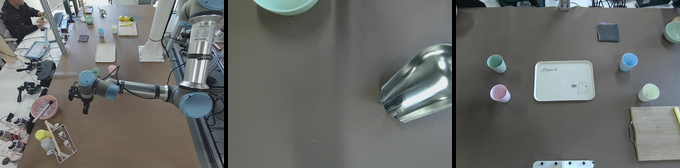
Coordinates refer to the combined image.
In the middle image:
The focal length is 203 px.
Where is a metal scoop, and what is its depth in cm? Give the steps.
Location: (426, 83)
Edge pixels: (426, 48), (448, 107)
Size in pixels = sqrt((448 - 426)^2 + (107 - 48)^2) = 63 px
Actual size ≈ 9.9 cm
Depth = focal length * actual size / size in pixels = 203 * 9.9 / 63 = 31.9 cm
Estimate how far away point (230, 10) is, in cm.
37.3
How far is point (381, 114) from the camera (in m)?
0.355
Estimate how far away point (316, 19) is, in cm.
36.4
